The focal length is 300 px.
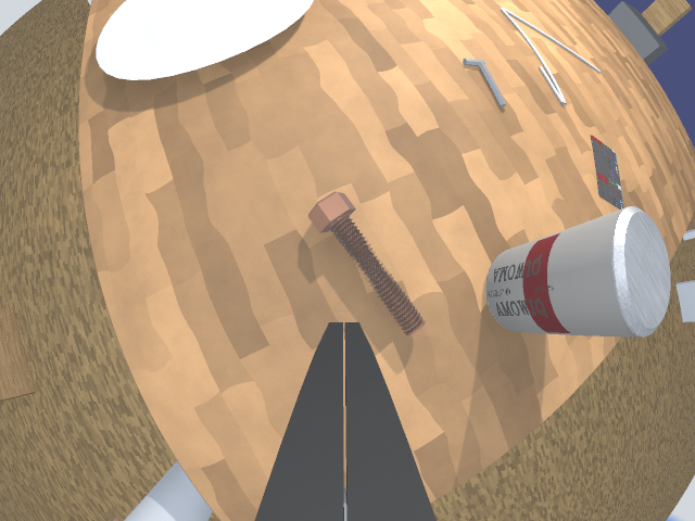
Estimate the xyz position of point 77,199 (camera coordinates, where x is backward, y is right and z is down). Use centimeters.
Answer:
(-105.4, -132.3, -30.1)

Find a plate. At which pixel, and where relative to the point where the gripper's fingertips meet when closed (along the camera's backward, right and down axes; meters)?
[187, 34], offset (-0.109, -0.160, -0.255)

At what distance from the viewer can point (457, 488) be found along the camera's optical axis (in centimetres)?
105.6

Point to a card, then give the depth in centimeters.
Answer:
(607,173), 25.6 centimeters

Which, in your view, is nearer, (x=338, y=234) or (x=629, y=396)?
(x=338, y=234)

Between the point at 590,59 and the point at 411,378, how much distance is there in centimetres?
55.2

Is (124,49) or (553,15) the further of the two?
(553,15)

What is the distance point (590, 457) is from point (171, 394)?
7.157ft

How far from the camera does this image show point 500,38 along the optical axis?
0.270 m

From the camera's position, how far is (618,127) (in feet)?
0.920

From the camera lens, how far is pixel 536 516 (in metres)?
1.059

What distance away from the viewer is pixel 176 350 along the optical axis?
179mm

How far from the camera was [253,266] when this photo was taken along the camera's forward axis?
0.638 ft

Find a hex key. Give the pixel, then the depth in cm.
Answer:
[488, 78], 24.4 cm

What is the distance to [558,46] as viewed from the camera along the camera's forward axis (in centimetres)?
29.2

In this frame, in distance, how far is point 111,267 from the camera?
18.0 cm

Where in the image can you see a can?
(584, 279)

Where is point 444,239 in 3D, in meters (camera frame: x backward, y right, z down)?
(-0.214, 0.071, -0.015)

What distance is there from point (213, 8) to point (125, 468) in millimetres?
1638

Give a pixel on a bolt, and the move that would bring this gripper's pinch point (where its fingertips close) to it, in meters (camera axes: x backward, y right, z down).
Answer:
[353, 241], offset (-0.080, 0.005, -0.038)

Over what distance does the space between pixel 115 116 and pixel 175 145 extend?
3.41 inches

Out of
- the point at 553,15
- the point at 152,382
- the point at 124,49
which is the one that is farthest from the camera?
the point at 553,15
